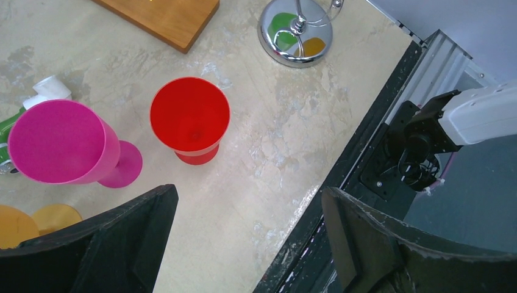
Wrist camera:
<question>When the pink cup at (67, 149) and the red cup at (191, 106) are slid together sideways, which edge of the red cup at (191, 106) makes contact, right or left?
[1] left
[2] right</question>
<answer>[1]</answer>
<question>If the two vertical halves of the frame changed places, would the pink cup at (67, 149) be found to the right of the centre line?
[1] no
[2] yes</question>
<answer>[2]</answer>
